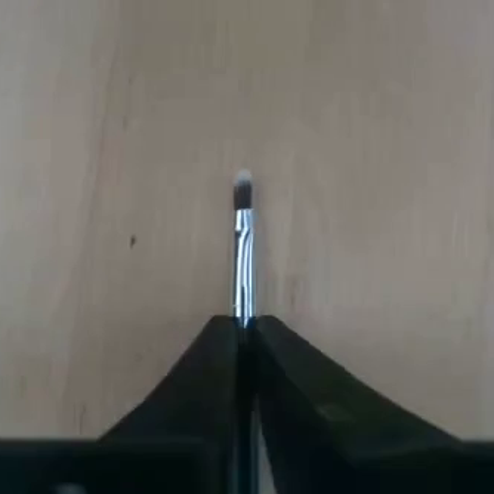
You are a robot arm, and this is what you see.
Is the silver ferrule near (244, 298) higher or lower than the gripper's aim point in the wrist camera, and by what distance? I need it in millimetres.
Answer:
up by 13 mm
